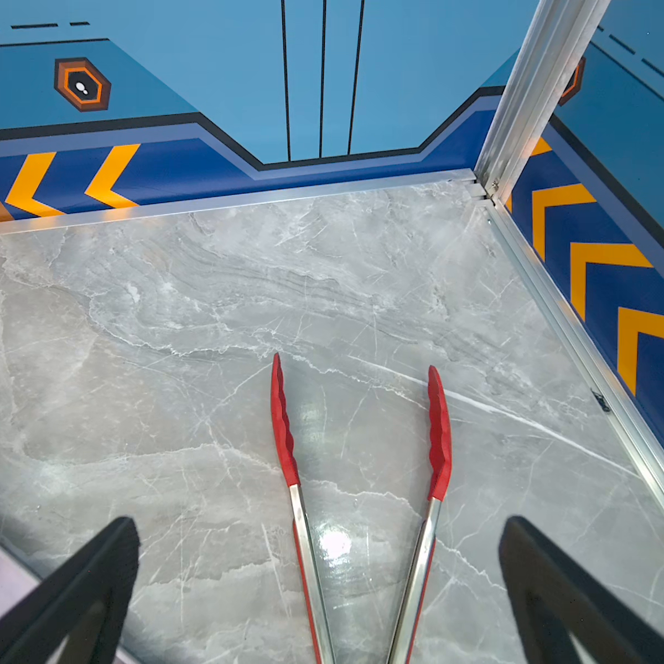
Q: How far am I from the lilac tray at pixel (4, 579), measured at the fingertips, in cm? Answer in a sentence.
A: From the fingertips, the distance to the lilac tray at pixel (4, 579) comes to 26 centimeters.
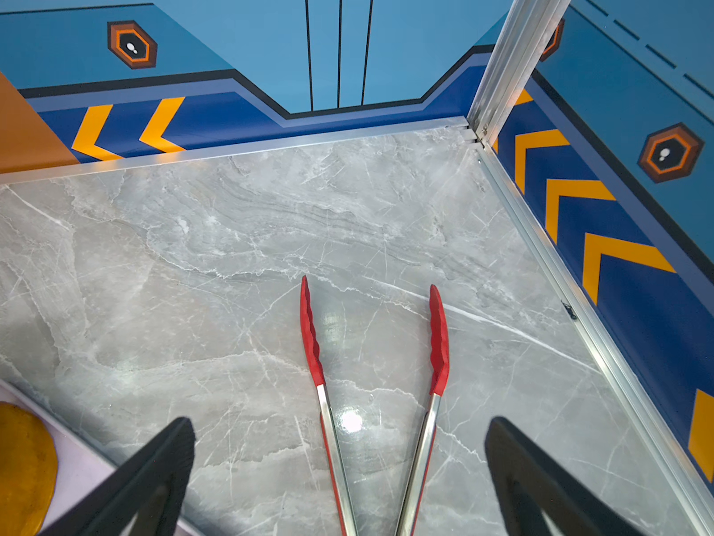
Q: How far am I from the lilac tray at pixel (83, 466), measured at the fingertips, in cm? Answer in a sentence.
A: From the fingertips, the distance to the lilac tray at pixel (83, 466) comes to 25 centimeters.
